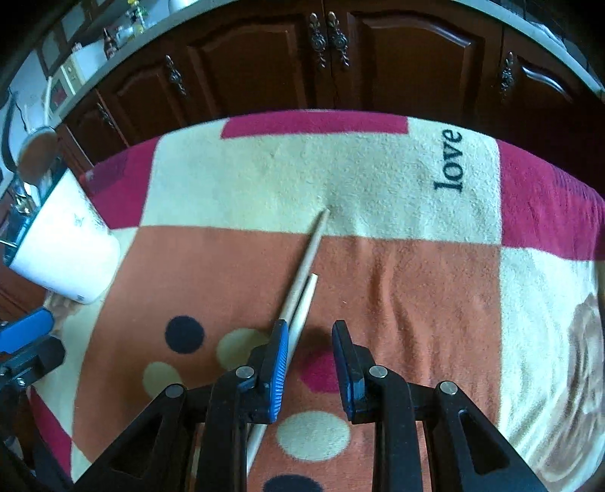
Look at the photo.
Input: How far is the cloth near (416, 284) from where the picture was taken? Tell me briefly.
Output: Estimated at 0.139 meters.
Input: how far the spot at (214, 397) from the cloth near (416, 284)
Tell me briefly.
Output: Approximately 0.130 meters.
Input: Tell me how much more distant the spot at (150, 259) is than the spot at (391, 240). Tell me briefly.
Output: Roughly 0.029 meters farther from the camera.
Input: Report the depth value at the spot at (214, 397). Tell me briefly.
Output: Maybe 0.063 meters.
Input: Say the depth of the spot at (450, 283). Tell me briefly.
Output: It's roughly 0.135 meters from the lens.
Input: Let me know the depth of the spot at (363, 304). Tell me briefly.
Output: The depth is 0.139 meters.
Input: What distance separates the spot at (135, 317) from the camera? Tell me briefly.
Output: It's roughly 0.157 meters from the lens.
